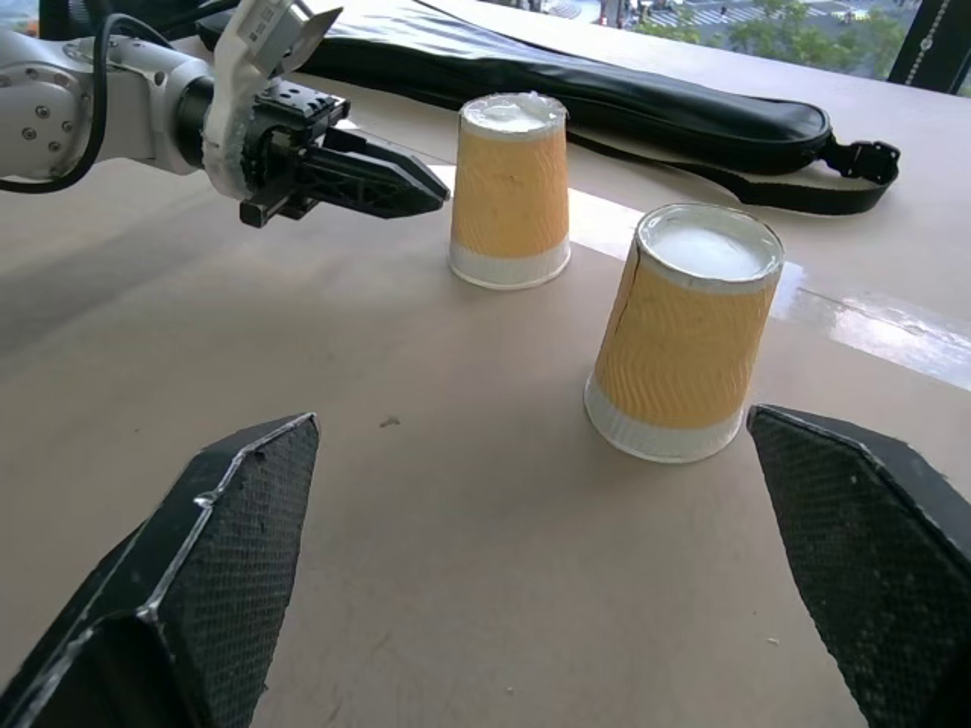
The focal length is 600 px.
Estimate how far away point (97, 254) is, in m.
0.37
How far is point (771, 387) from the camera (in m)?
0.27
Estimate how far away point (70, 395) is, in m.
0.28
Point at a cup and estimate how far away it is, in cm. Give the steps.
Position in the image: (665, 390)
Endpoints: (646, 459), (726, 207)
Size in pixels = sqrt((726 - 646)^2 + (459 - 207)^2) = 264 px
Physical size ≈ 10.6 cm
Depth = focal length * physical size / size in pixels = 600 * 10.6 / 264 = 24.1 cm
